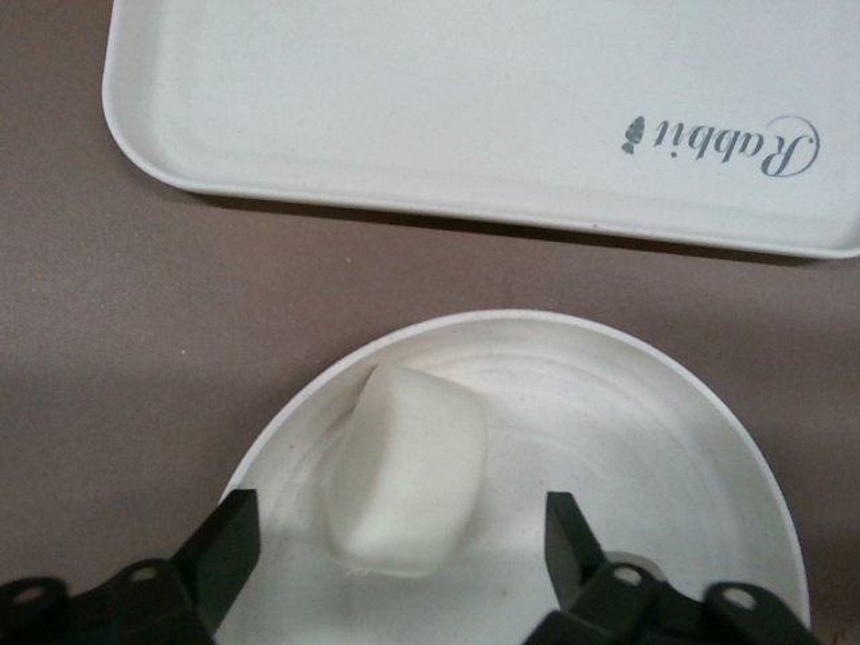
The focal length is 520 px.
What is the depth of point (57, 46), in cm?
18.2
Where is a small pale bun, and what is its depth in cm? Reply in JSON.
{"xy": [407, 472], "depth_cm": 13.9}
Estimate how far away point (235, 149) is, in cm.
18.3
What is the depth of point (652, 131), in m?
0.205
